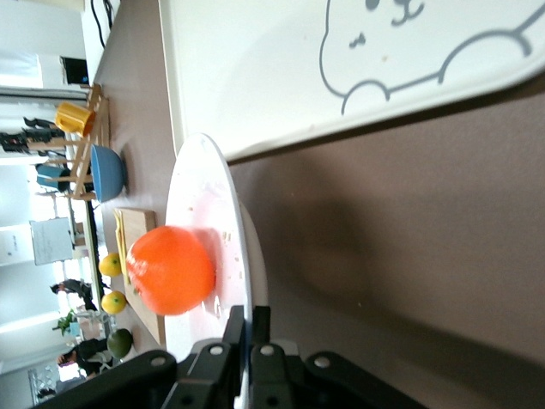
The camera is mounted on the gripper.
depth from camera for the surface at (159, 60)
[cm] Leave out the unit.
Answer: 45.1
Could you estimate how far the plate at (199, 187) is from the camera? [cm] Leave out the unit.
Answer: 25.0
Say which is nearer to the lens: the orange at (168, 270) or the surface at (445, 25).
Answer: surface at (445, 25)
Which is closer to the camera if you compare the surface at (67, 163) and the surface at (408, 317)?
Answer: surface at (408, 317)
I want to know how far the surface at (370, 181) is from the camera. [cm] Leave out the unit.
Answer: 17.4
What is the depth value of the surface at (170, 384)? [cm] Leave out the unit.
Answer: 10.6
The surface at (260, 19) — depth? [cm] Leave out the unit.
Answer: 23.4
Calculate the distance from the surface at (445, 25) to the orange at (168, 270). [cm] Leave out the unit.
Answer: 21.4
